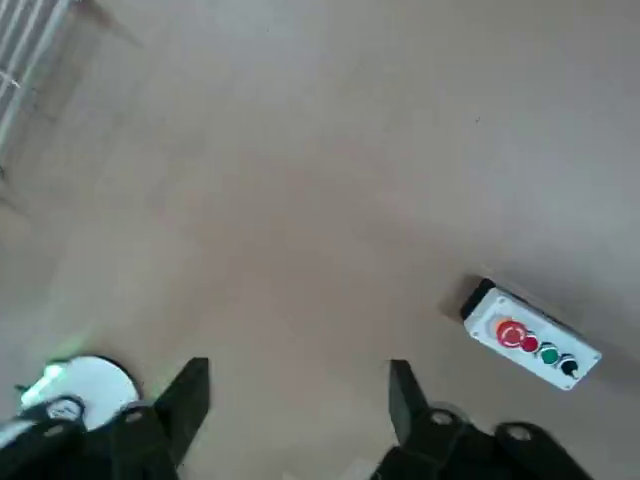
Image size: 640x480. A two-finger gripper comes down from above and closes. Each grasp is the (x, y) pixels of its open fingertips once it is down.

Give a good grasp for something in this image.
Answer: [[509, 361], [550, 312]]

